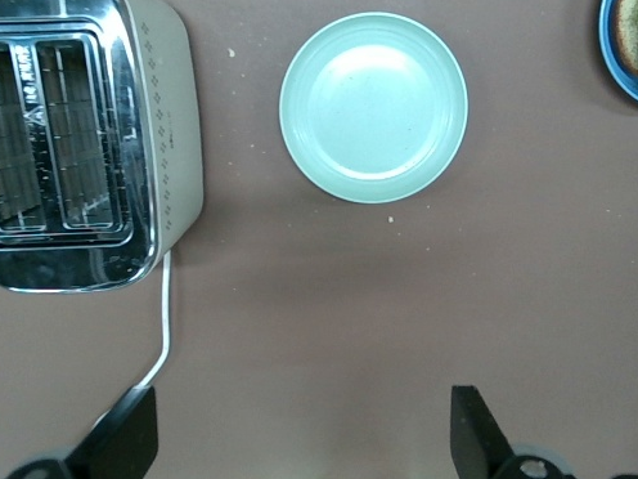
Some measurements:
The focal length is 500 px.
Prompt: Would moving the gripper 50 centimetres in its pointing direction leave it still before the toaster at [57, 67]?
Response: no

Prompt: By how much should the gripper move forward to bring its tips level with the blue plate at [374, 92] in cm?
Response: 38.6 centimetres

Prompt: Report the horizontal and vertical correction that brings the gripper in line with the blue plate at [374, 92]. Measure in cm.
Response: 5.0 centimetres right / 15.3 centimetres up

Prompt: Point the gripper at the toaster at [57, 67]: going by the camera picture, up or down?
Response: up

Prompt: Should the end effector go left or right so it's aligned with the toaster at [57, 67]?
Response: left

